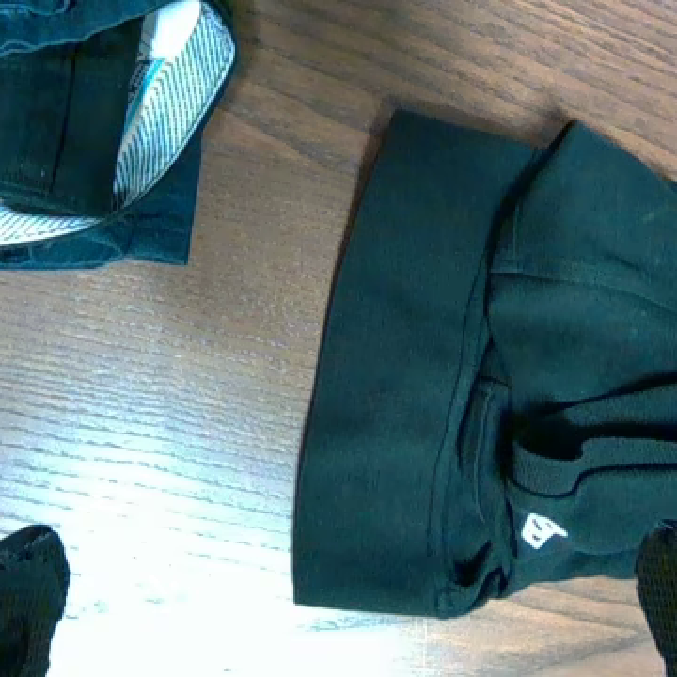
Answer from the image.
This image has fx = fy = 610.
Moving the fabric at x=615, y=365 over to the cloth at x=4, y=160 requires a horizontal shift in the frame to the left.
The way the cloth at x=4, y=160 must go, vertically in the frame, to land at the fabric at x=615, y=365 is down.
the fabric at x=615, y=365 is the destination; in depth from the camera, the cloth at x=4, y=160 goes farther
